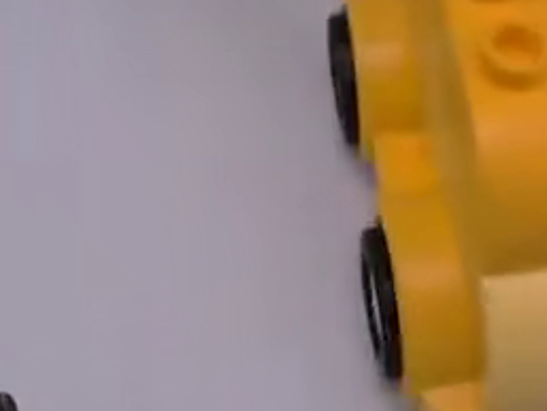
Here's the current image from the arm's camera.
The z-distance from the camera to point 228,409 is 157mm.
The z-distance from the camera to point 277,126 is 184mm.
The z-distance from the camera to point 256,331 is 163mm.
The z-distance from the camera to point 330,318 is 163mm.
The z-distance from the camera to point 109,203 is 179mm.
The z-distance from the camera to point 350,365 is 158mm.
